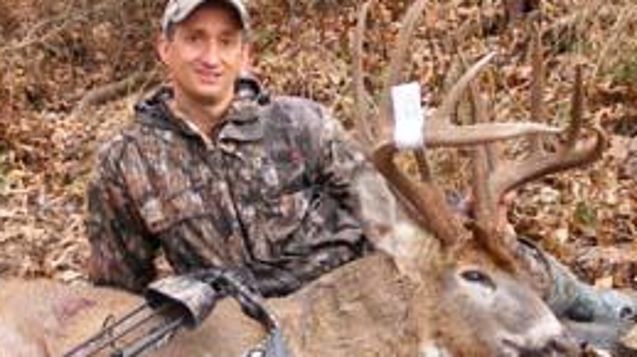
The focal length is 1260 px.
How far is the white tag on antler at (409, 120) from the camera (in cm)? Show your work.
Edges: (406, 82), (409, 150)
Actual span ≈ 20.9 cm
Span in pixels = √((409 − 406)² + (150 − 82)²) = 68 px
Depth = focal length × actual span ÷ span in pixels = 1260 × 20.9 ÷ 68 = 387.3 cm
